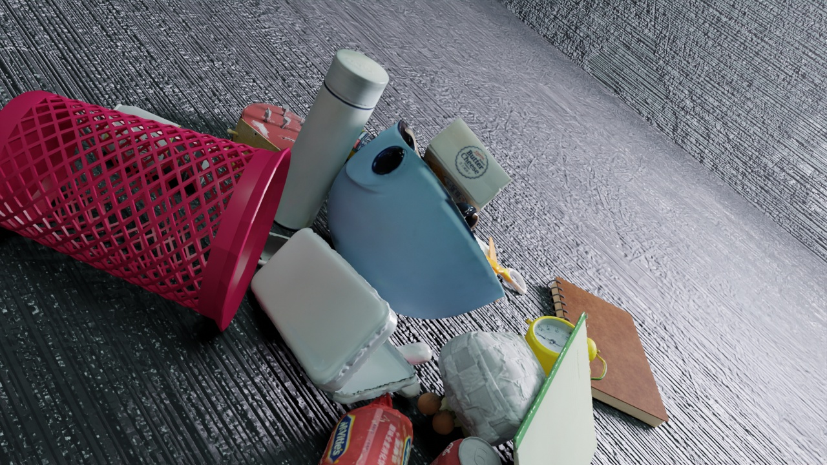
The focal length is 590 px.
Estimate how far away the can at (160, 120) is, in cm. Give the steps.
Edge pixels: (116, 105), (204, 181)
Real size across the view ≈ 13.6 cm
Apparent size = sqrt((204 - 116)^2 + (181 - 105)^2) = 116 px
Depth = focal length * real size / apparent size = 590 * 13.6 / 116 = 69.2 cm
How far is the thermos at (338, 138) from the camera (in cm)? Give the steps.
Edge pixels: (366, 55), (281, 226)
Real size across the view ≈ 23.0 cm
Apparent size = sqrt((366 - 281)^2 + (226 - 55)^2) = 191 px
Depth = focal length * real size / apparent size = 590 * 23.0 / 191 = 71.0 cm
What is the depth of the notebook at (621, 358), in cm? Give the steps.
Edge pixels: (556, 277), (667, 420)
Real size across the view ≈ 27.3 cm
Apparent size = sqrt((667 - 556)^2 + (420 - 277)^2) = 181 px
Depth = focal length * real size / apparent size = 590 * 27.3 / 181 = 89.0 cm
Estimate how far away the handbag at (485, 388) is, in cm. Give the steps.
Edge pixels: (492, 332), (492, 445)
Real size across the view ≈ 11.6 cm
Apparent size = 445 - 332 = 113 px
Depth = focal length * real size / apparent size = 590 * 11.6 / 113 = 60.6 cm
